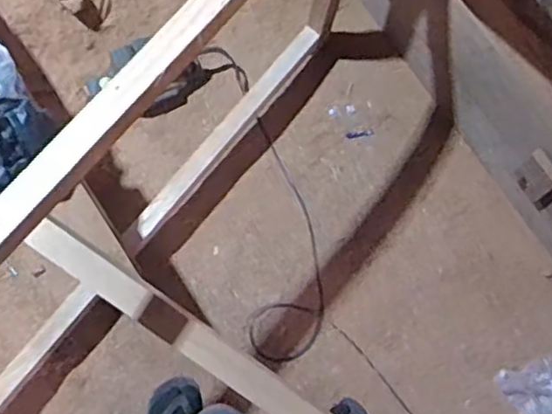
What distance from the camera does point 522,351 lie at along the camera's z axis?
4.391 feet

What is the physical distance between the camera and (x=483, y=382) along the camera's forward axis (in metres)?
1.341

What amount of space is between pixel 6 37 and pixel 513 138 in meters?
1.165

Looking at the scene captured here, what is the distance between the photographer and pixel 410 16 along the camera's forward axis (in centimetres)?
145.9

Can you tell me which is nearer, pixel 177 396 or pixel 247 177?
pixel 177 396

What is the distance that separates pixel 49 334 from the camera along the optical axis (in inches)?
54.61

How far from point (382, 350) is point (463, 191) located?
1.317 feet

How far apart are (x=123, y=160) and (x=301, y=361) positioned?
627 mm

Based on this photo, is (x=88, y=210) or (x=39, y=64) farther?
(x=39, y=64)

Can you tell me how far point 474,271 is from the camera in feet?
4.629

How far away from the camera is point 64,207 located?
3.855 feet

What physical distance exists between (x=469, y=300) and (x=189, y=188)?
672 millimetres

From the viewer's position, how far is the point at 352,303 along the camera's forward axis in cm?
144.6

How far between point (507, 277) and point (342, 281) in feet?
1.168

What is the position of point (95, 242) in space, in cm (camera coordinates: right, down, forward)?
(-32.3, 6.3, 117.8)

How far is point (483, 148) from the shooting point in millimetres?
1432

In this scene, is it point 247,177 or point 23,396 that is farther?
point 247,177

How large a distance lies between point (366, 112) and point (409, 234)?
32.6cm

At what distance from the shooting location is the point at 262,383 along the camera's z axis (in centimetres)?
110.1

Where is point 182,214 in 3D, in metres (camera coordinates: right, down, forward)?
(-0.215, 0.017, 1.501)

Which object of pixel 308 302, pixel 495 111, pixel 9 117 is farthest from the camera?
pixel 308 302

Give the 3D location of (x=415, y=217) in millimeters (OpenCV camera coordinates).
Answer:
(321, 25, 1486)

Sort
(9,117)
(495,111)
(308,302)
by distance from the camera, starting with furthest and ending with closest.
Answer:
(308,302) > (495,111) > (9,117)
